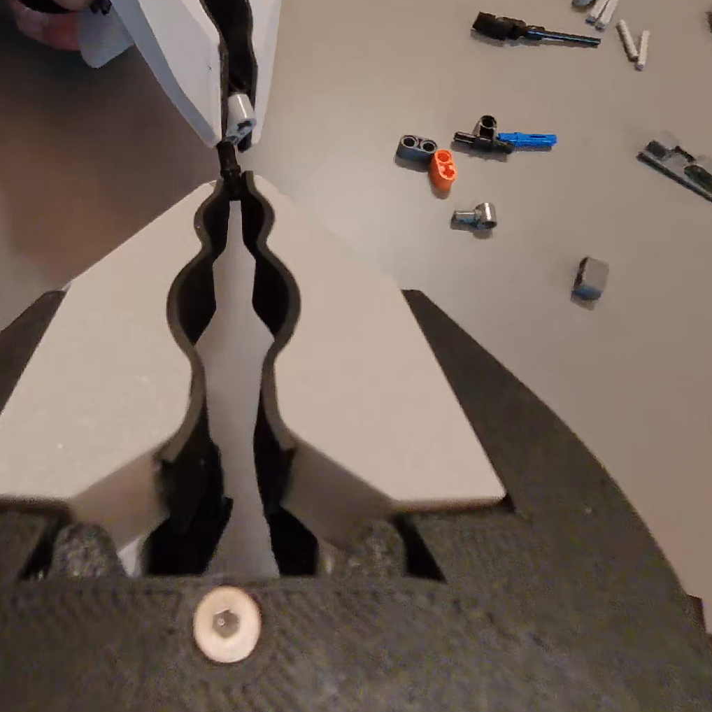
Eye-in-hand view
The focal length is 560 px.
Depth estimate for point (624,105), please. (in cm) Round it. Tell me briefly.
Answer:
Somewhere near 27 cm.
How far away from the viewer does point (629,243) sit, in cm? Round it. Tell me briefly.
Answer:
Estimated at 24 cm.
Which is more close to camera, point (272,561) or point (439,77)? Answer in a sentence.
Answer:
Point (272,561) is nearer.
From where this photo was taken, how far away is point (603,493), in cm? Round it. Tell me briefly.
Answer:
Somewhere near 8 cm.
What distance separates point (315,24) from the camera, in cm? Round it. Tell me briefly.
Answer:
Somewhere near 25 cm.
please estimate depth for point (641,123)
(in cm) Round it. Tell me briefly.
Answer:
Estimated at 26 cm.
